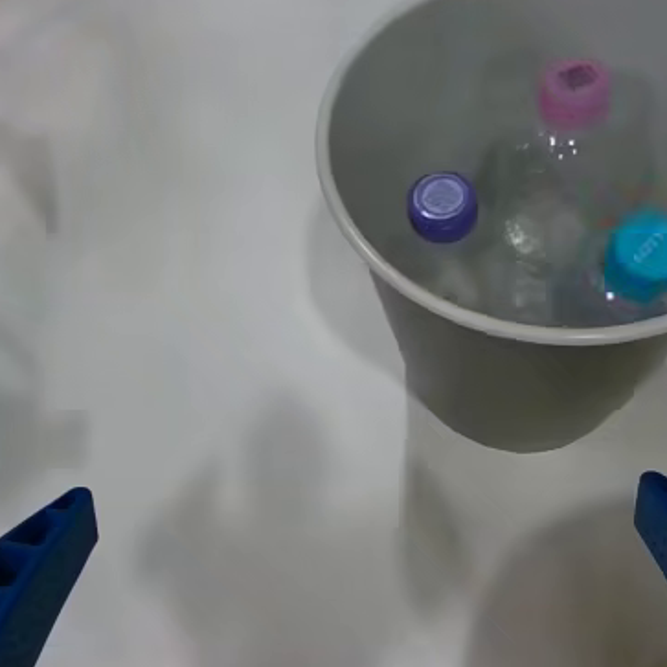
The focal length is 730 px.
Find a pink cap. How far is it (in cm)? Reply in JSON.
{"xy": [570, 94], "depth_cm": 32.3}
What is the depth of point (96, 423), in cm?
50.8
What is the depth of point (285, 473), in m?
0.480
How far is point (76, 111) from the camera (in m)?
0.652
